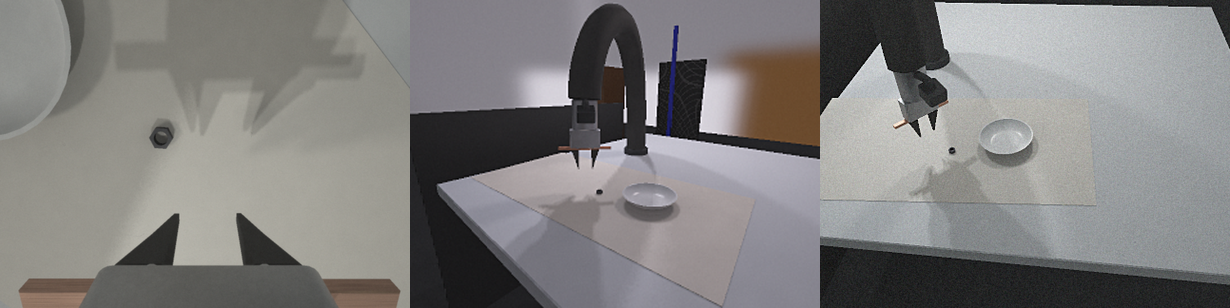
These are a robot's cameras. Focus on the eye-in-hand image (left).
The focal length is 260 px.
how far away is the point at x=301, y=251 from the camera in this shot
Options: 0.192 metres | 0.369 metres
0.192 metres
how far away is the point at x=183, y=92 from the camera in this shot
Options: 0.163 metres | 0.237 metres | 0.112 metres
0.163 metres
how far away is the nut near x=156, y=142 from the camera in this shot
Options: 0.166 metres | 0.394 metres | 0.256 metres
0.166 metres
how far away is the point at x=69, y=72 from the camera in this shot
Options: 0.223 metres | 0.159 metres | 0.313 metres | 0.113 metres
0.159 metres
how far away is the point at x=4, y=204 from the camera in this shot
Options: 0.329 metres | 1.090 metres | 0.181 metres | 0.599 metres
0.181 metres
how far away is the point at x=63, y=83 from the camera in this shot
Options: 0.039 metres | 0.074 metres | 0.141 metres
0.141 metres
